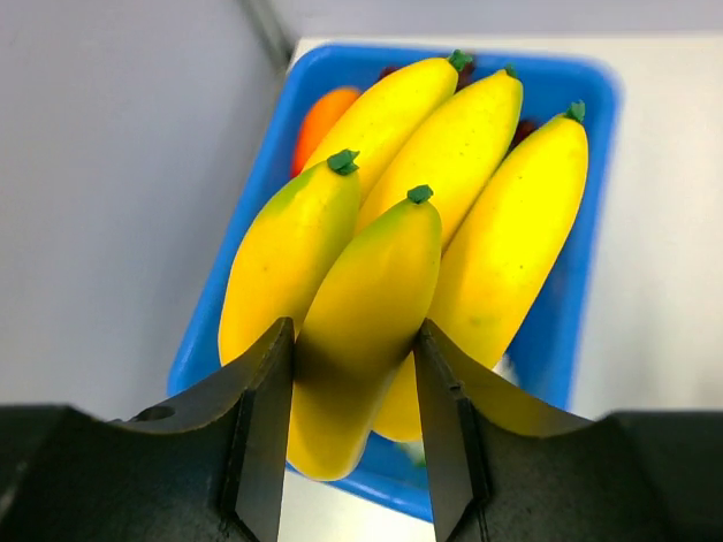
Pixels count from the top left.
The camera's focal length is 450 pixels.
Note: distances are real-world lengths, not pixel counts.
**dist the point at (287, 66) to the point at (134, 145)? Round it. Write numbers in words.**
thirty-one centimetres

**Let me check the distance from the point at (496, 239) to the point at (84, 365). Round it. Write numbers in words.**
forty-three centimetres

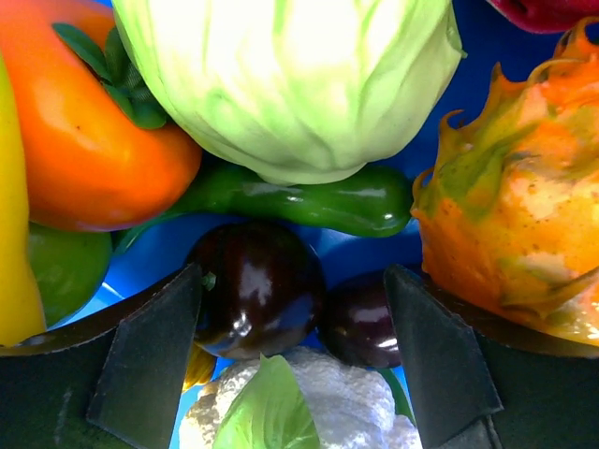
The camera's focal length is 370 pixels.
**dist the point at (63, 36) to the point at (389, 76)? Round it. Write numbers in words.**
nine centimetres

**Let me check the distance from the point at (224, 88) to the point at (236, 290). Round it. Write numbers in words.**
eight centimetres

